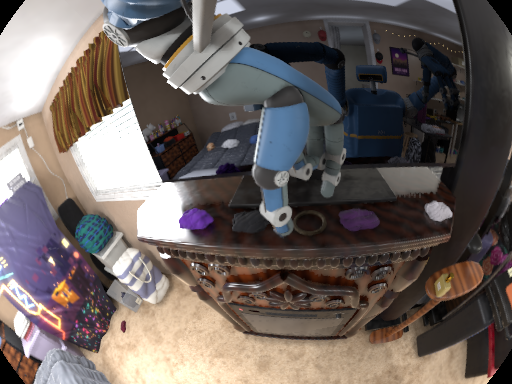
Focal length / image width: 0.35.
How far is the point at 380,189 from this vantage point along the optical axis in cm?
35.4

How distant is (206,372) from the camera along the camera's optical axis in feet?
2.68

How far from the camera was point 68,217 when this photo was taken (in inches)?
45.03

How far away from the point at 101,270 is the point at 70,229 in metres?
0.63

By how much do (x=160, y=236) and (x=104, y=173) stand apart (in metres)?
1.17

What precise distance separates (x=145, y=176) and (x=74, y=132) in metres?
0.61

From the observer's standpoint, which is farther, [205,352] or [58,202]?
[58,202]

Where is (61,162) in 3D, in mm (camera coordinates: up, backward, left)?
(317, -1111, 2091)

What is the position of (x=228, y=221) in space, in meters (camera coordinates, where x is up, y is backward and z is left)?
(-0.066, -0.396, 0.061)

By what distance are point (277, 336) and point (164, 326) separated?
1016 millimetres

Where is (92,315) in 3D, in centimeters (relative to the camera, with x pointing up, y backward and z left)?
(-123.9, -96.4, 164.0)

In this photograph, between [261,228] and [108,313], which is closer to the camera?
[261,228]

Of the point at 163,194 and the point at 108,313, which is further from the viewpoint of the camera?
the point at 108,313

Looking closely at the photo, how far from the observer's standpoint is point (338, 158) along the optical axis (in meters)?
0.25

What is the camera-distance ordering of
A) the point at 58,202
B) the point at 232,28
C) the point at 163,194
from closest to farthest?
the point at 232,28
the point at 163,194
the point at 58,202

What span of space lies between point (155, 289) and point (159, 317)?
28.9 cm

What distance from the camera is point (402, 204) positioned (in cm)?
31.1

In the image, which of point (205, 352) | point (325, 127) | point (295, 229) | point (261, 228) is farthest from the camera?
point (205, 352)

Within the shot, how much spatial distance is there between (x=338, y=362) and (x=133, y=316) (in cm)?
187.4

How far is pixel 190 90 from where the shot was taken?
5.32 inches

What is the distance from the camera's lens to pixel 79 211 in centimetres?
129.1

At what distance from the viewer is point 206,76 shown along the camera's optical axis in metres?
0.12

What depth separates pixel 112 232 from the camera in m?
1.31
